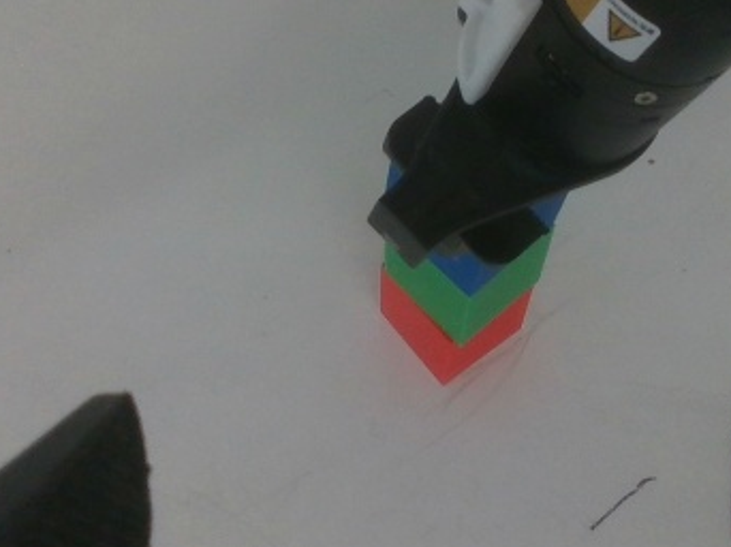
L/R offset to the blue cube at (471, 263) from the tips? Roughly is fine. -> My estimate is 2 centimetres to the right.
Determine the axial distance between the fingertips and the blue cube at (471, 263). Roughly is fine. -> 25 centimetres in the pointing direction.
